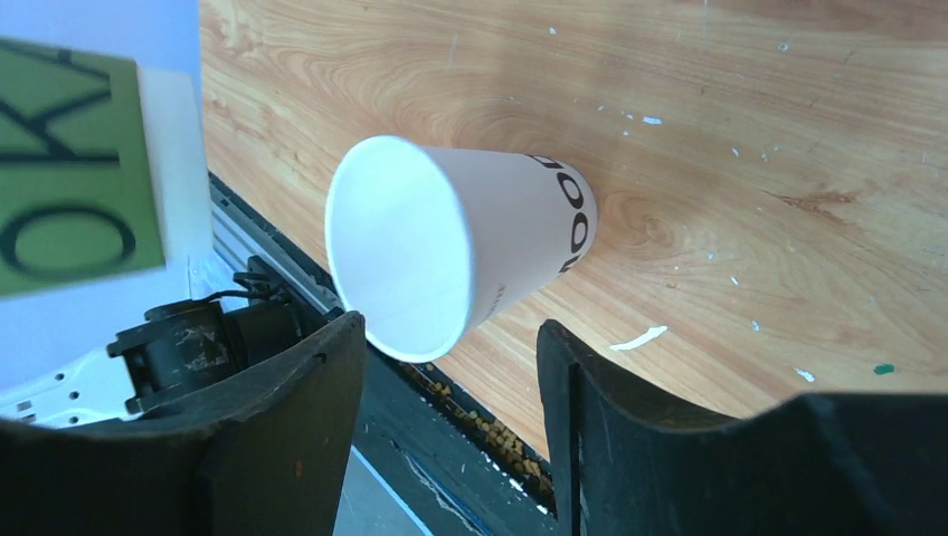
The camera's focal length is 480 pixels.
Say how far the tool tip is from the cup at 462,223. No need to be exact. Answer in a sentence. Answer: The distance separating the cup at 462,223 from the fingertips is 3 centimeters.
